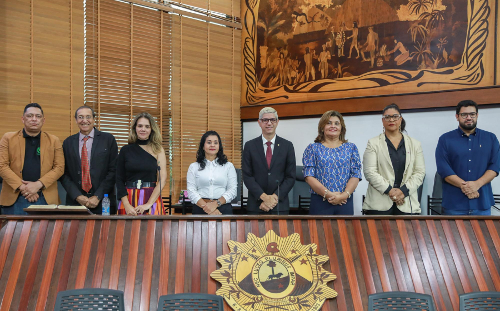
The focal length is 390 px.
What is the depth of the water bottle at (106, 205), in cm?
322.9
